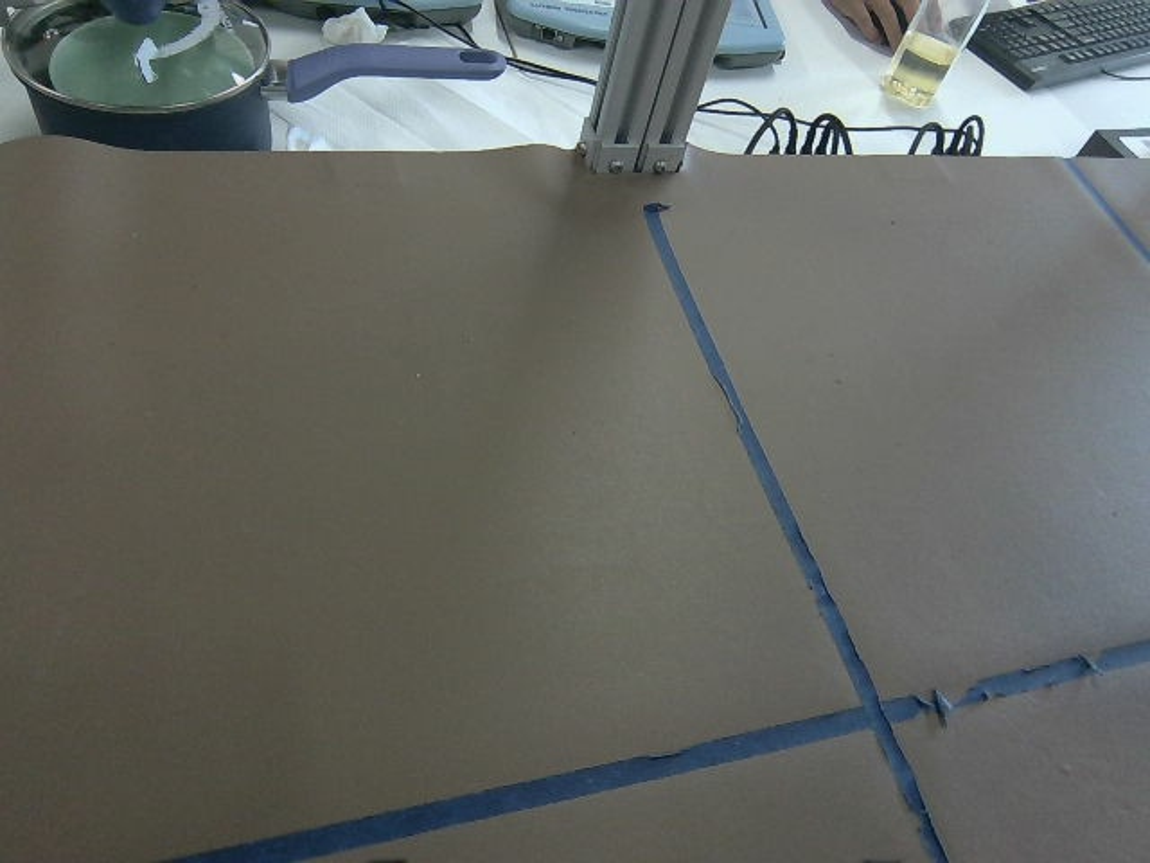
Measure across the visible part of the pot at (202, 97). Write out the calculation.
Real size ≈ 31.4 cm
Edge pixels: (17, 75), (496, 75)
Size in the image = 496 − 17 = 479 px
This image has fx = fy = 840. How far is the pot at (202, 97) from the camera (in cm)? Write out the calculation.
Distance from the camera = focal length × real size ÷ size in the image = 840 × 31.4 ÷ 479 = 55.1 cm
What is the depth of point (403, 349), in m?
0.445
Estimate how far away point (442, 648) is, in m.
0.353
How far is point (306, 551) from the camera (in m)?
0.367
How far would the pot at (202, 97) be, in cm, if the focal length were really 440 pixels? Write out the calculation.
Distance from the camera = focal length × real size ÷ size in the image = 440 × 31.4 ÷ 479 = 28.8 cm
